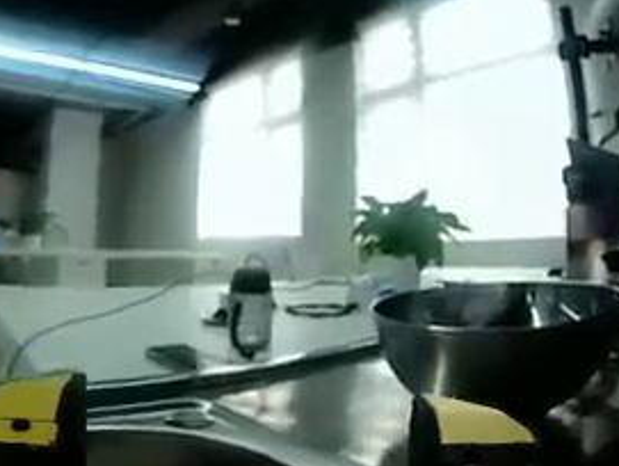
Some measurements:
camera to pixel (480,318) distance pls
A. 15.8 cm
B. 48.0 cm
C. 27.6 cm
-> B
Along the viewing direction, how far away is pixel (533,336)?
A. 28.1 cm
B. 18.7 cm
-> A
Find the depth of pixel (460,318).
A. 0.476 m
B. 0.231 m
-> A
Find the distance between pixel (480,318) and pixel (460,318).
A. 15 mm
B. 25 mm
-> B
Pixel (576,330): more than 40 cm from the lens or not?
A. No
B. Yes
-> A
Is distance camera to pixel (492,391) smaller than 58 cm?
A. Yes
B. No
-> A
